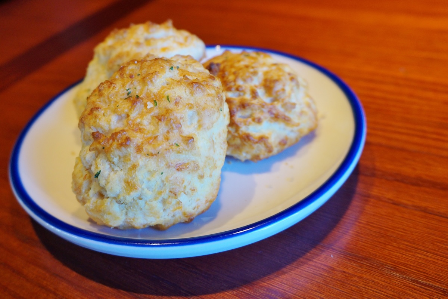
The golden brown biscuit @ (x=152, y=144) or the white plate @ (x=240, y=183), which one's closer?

The golden brown biscuit is nearer the lens.

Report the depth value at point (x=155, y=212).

Around 7.8 inches.

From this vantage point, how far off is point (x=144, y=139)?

Somewhere near 7.8 inches.

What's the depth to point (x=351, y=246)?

8.2 inches, roughly.

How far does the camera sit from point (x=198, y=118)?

Around 8.1 inches.

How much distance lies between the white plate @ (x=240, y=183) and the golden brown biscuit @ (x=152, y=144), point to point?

It's about 2.2 inches.

